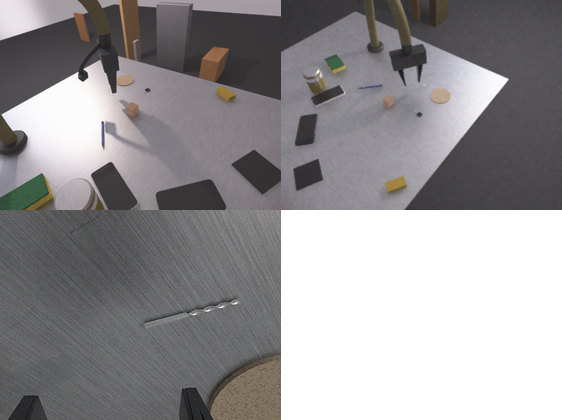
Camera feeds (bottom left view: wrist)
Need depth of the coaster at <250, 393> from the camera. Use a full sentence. The depth of the coaster at <250, 393> is 0.181 m.
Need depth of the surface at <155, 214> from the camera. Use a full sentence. The depth of the surface at <155, 214> is 0.113 m.
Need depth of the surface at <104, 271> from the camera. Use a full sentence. The depth of the surface at <104, 271> is 0.125 m.
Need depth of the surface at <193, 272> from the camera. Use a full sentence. The depth of the surface at <193, 272> is 0.130 m.
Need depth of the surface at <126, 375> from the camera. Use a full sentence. The depth of the surface at <126, 375> is 0.165 m.
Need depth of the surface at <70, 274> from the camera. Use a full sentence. The depth of the surface at <70, 274> is 0.124 m.
